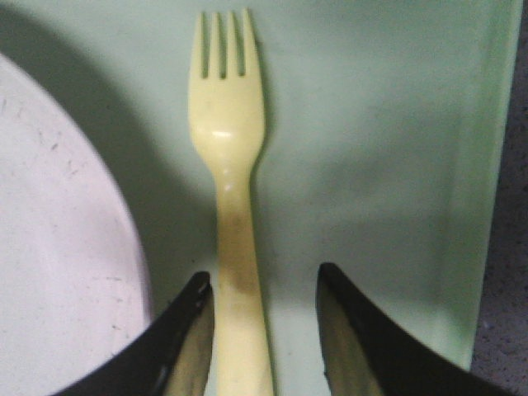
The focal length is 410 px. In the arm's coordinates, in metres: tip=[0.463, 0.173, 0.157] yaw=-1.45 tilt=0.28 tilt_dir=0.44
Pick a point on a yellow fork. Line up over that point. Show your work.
Yellow fork: pixel (226, 105)
Going straight down, the gripper lands at: (279, 265)
Offset right in the picture ≈ -0.015 m
Offset up in the picture ≈ 0.058 m
Picture right, in the arm's axes = (cos(yaw), sin(yaw)) = (cos(-1.45), sin(-1.45)) = (0.121, -0.993)
Picture up, in the arm's axes = (-sin(yaw), cos(yaw)) = (0.993, 0.121)
Move = offset right · picture right + offset up · picture up = -0.015 · (0.121, -0.993) + 0.058 · (0.993, 0.121) = (0.056, 0.022) m
Target = tip + move = (0.463, 0.173) + (0.056, 0.022) = (0.519, 0.195) m
Distance to move = √(0.056² + 0.022²) = 0.060 m
Lined up already (within 0.02 m)? 0.060 ≥ 0.02, so no
